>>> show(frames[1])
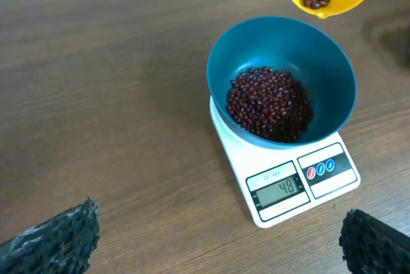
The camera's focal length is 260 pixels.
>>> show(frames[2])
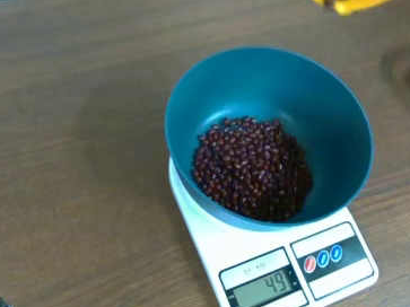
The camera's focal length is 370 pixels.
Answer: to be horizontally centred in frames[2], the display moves left.
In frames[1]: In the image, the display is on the right.
